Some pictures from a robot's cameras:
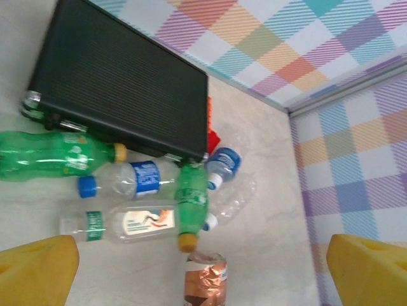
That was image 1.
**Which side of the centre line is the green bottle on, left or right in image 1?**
Left.

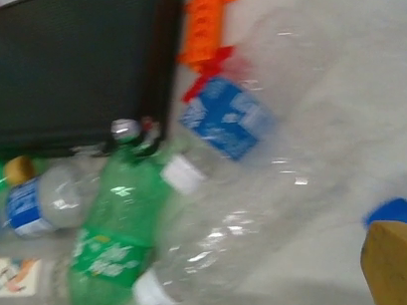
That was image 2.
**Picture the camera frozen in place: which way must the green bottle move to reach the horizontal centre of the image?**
Right.

